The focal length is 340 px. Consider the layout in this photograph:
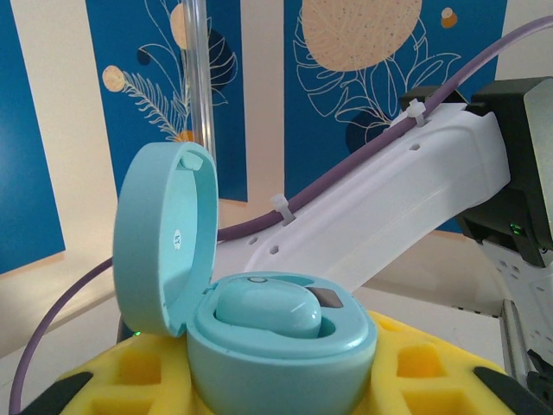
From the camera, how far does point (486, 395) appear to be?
0.055m

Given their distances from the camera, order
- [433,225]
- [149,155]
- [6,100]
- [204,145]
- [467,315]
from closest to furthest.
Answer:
[149,155] < [433,225] < [6,100] < [467,315] < [204,145]

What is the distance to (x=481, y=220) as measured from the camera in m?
0.234

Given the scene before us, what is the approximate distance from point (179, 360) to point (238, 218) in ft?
2.913

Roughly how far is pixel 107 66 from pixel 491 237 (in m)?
0.706

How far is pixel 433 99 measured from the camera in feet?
0.655

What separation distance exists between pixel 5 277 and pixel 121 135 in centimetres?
33.1

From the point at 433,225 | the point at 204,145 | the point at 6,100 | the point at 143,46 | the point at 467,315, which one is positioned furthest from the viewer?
the point at 204,145

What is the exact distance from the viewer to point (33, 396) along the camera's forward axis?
18.34 inches

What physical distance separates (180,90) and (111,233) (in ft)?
1.257

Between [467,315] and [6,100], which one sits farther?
[467,315]

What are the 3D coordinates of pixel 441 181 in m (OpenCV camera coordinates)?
(0.086, -0.013, 0.177)

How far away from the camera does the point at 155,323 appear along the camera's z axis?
2.37 inches

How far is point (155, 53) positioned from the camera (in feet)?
2.488

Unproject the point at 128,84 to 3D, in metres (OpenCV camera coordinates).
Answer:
(-0.312, -0.254, 0.706)

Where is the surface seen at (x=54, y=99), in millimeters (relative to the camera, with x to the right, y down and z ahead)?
(-388, -184, 584)

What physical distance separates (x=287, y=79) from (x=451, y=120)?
0.649m

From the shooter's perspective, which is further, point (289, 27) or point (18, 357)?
point (289, 27)

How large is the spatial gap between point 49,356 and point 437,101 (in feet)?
2.123

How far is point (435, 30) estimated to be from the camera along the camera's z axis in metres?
0.617

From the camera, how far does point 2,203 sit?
534 mm

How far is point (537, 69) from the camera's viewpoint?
1.842ft

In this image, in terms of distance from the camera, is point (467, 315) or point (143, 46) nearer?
point (467, 315)
